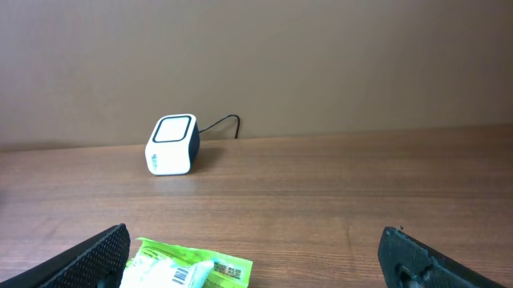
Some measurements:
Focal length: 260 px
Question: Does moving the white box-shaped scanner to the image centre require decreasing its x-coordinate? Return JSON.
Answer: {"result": "no"}

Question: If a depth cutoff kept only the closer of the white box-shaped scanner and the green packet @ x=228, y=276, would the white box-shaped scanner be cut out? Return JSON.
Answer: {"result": "yes"}

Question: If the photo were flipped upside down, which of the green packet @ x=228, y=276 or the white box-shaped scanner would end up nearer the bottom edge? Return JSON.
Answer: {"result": "the white box-shaped scanner"}

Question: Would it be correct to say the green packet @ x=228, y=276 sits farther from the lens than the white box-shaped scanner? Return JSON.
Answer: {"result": "no"}

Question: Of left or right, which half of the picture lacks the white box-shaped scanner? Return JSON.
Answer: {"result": "right"}

